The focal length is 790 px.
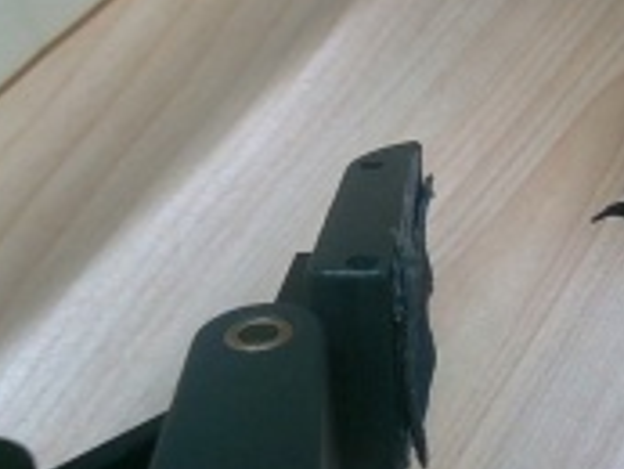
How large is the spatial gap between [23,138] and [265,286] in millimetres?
63

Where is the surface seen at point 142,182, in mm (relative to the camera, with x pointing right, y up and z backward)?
(-36, 12, -183)

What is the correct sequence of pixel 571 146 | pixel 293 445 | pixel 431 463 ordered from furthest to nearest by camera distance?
pixel 571 146
pixel 431 463
pixel 293 445

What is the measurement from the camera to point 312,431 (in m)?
0.066

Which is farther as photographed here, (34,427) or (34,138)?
(34,138)

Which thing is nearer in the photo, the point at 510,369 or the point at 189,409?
the point at 189,409

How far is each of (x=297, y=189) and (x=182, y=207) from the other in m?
0.025

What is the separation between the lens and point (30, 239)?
7.04 inches

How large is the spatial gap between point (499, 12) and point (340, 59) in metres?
0.043

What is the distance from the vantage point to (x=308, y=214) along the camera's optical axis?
17.8cm

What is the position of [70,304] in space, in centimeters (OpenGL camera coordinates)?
(-4.8, -1.4, -17.4)

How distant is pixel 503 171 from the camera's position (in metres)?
0.180

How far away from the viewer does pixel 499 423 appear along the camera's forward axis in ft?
0.528

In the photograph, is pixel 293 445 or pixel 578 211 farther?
pixel 578 211

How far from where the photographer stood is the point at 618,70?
0.618ft

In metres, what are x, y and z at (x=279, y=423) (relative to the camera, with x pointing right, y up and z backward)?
(-0.002, -0.016, -0.067)

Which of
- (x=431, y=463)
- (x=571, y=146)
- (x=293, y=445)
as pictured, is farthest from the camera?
(x=571, y=146)

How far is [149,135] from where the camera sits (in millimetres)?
186

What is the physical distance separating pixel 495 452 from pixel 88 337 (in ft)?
0.283

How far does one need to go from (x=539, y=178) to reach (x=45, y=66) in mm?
116

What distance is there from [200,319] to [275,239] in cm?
2.3

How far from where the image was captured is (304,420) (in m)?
0.067

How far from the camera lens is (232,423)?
68 mm
